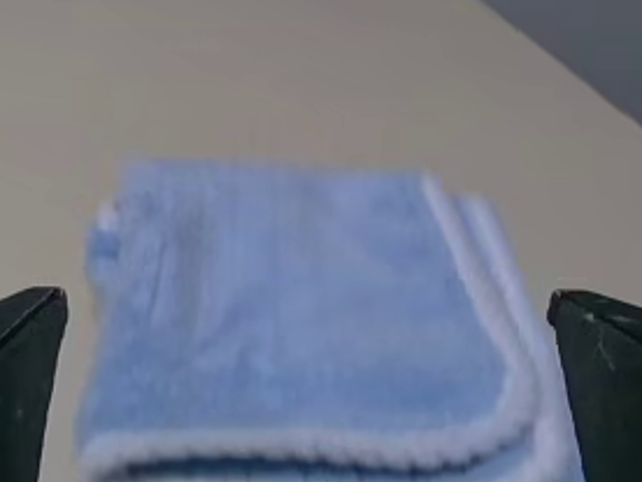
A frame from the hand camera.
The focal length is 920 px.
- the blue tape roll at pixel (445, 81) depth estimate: No blue tape roll in view.
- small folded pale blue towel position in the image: (294, 359)
